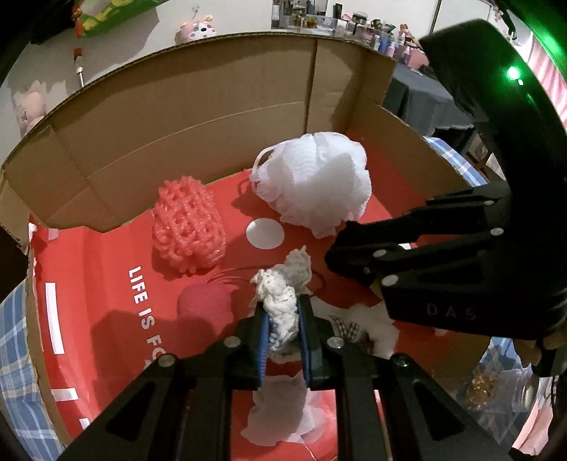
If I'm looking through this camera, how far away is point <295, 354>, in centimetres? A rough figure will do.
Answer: The camera is 11 cm from point <295, 354>.
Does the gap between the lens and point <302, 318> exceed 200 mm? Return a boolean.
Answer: False
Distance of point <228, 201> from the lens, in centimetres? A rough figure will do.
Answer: 19 cm or so.
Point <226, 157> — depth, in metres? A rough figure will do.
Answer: Approximately 0.19 m.
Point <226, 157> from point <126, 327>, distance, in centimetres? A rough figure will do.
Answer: Close to 18 cm.
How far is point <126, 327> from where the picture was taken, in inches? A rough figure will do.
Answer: Close to 5 in.
